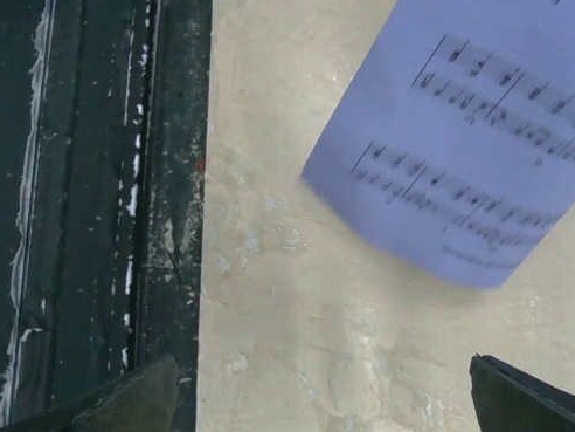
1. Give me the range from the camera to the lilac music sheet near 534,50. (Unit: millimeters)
171 mm
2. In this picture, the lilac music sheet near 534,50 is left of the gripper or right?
Right
